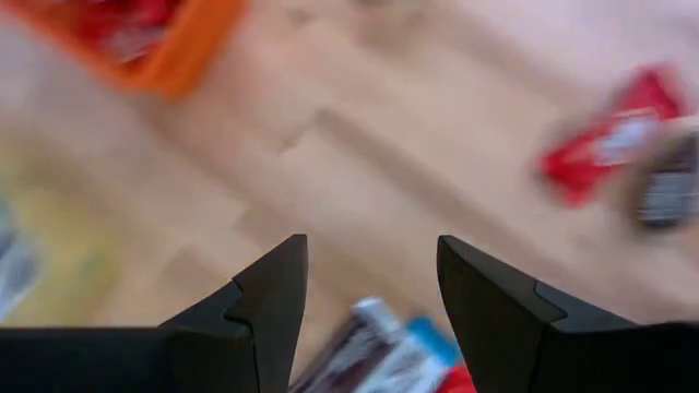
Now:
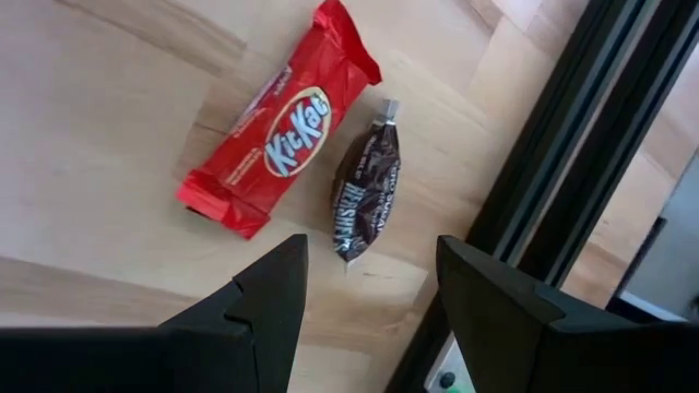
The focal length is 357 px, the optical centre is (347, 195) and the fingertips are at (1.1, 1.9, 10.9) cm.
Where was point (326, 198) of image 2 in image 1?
[628, 192]
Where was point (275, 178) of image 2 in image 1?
[596, 166]
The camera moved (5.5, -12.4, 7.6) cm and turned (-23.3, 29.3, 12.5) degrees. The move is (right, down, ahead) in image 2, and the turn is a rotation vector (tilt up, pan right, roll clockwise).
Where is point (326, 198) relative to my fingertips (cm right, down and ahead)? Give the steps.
In image 1: (628, 192)
Lens distortion: small
Without the rotation = (628, 192) rotated by (23.3, -29.3, -12.5) degrees = (396, 16)
Disparity in y = 16 - 198 = -182 px
Pixels from centre = 16 - 195 = -179 px
Depth = (focal length * move down - pixels from centre * move ahead) / disparity = (357 * (-12.4) - (-179) * 7.6) / (-182) = (-4426.8 - (-1360.4)) / (-182) = -3066.4 / (-182) = 16.8 cm
Right of the camera = (x - centre x) * depth / focal length = (326 - 347) * 16.8 / 357 = -1.0 cm
Down from the camera = (y - centre y) * depth / focal length = (198 - 195) * 16.8 / 357 = 0.1 cm
From the fingertips = (right, down, depth) - fingertips = (-1.0, 0.1, 16.8) - (1.1, 1.9, 10.9) = (-2.1, -1.8, 5.9) cm
Between the fingers? no
